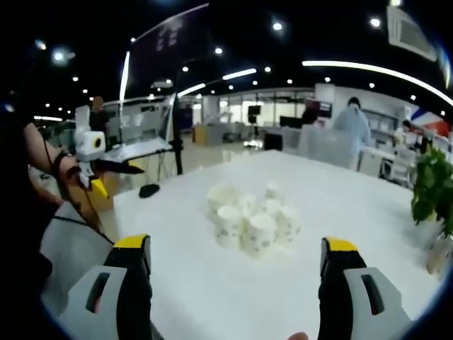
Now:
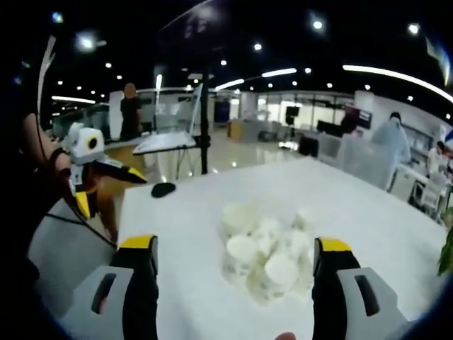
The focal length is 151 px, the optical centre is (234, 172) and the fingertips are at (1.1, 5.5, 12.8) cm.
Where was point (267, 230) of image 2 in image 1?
[246, 203]
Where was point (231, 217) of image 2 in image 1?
[215, 194]
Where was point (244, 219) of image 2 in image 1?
[226, 195]
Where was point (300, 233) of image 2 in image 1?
[273, 201]
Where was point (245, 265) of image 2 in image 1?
[235, 225]
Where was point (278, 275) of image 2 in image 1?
[262, 223]
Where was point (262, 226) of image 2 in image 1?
[242, 201]
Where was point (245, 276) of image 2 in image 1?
[236, 237]
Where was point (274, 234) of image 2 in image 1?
[252, 205]
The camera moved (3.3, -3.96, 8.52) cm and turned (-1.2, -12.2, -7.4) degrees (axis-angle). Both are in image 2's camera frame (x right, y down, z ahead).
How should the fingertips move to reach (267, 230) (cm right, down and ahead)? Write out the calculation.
In image 1: (246, 203)
Lens distortion: too large to triangulate
Estimated depth ≈ 28.2 cm
Right of the camera ≈ 6.6 cm
Down from the camera ≈ 11.7 cm
Offset = (right, down, depth) - fingertips = (6.6, 11.7, 28.2) - (1.1, 5.5, 12.8) = (5.5, 6.2, 15.4) cm
Between the fingers? no
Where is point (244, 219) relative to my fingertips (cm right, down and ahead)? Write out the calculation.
In image 1: (226, 195)
Lens distortion: too large to triangulate
Estimated depth ≈ 29.1 cm
Right of the camera ≈ 2.0 cm
Down from the camera ≈ 9.4 cm
Offset = (right, down, depth) - fingertips = (2.0, 9.4, 29.1) - (1.1, 5.5, 12.8) = (0.9, 3.9, 16.3) cm
Between the fingers? no
